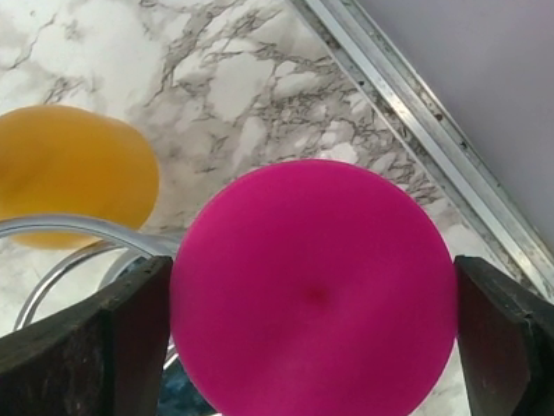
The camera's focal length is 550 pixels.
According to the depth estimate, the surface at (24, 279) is 0.44 m from the camera.
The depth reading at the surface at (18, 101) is 0.44 m.
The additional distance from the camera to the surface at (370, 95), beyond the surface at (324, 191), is 0.28 m.
